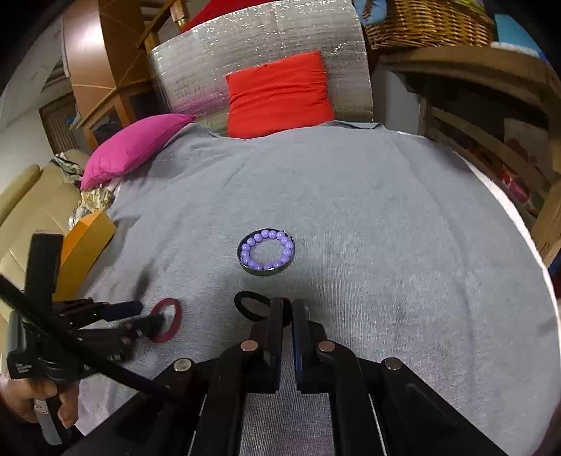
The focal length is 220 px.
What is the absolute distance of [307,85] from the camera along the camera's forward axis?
62.1 centimetres

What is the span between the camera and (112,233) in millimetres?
368

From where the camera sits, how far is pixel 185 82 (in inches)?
28.59

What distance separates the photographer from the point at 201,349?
0.164 meters

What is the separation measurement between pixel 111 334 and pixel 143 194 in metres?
0.520

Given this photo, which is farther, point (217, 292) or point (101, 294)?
point (101, 294)

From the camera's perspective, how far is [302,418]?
114mm

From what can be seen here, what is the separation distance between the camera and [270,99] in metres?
0.658

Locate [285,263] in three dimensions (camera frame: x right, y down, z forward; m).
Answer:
(0.002, 0.016, 0.209)

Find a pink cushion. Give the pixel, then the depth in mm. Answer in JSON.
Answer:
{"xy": [135, 145], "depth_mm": 470}

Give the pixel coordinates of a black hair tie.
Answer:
(251, 305)

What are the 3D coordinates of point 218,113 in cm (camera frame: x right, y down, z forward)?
(-31.4, -64.6, 86.7)

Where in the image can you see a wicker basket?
[420, 21]

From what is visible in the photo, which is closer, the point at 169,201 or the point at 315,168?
the point at 315,168

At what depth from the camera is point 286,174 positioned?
1.147ft

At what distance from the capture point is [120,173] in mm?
450

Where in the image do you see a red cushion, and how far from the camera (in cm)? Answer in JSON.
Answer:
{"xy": [280, 93], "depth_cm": 64.7}

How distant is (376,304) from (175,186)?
48.7cm

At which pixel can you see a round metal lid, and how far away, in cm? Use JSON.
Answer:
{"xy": [266, 251], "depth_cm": 23.1}

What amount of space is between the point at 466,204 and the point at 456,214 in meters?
0.042

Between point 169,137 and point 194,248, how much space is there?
1.856ft

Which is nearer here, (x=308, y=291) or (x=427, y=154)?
(x=308, y=291)
